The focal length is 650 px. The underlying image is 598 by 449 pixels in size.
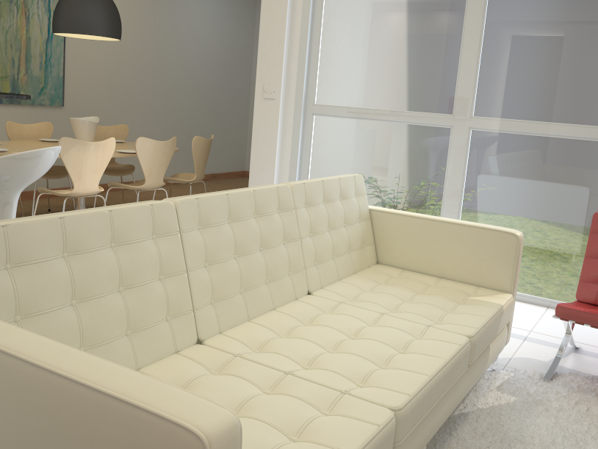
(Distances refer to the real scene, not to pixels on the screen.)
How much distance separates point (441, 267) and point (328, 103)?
2.30m

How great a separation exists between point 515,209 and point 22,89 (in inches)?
199

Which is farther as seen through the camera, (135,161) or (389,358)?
(135,161)

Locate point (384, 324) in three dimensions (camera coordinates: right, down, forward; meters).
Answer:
(0.34, 0.40, 2.63)

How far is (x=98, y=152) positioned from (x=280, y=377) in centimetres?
342

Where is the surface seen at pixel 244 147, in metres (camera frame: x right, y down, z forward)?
(-0.89, -1.25, 10.51)

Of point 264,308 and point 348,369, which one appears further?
point 264,308

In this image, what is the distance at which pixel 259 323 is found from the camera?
2467 millimetres

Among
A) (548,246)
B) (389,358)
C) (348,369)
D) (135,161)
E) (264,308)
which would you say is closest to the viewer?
(348,369)

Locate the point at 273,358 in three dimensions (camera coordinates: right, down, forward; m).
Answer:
(-0.08, 0.44, 2.16)

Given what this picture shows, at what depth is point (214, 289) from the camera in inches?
91.7

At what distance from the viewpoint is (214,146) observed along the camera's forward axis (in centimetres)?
982

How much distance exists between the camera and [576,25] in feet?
14.2

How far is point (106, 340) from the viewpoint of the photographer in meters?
1.87

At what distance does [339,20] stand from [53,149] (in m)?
3.06

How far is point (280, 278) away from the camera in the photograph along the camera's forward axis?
2.71m

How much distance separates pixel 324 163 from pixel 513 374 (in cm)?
253

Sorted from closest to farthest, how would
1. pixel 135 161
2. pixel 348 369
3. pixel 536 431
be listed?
1. pixel 348 369
2. pixel 536 431
3. pixel 135 161

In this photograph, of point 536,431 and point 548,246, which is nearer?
point 536,431

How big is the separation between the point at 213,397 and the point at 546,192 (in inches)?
134

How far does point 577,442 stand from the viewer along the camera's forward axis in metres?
2.71

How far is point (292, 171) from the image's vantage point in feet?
17.9

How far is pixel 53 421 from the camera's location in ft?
4.14
